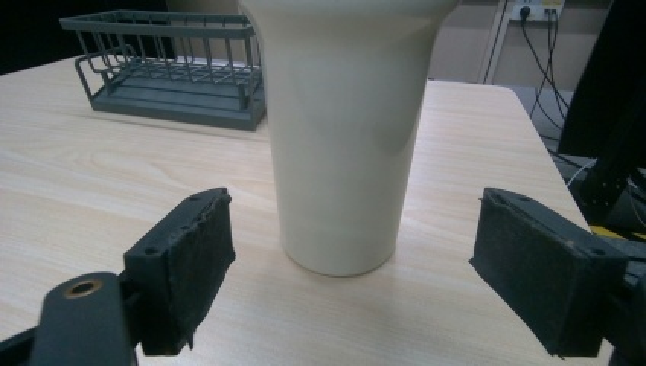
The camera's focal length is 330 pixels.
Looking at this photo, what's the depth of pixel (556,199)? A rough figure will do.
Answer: 265 millimetres
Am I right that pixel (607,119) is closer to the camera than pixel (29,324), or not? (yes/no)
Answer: no
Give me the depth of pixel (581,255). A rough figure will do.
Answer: 64 millimetres
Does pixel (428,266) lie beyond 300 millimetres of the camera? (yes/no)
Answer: no
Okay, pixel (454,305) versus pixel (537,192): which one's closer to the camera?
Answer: pixel (454,305)
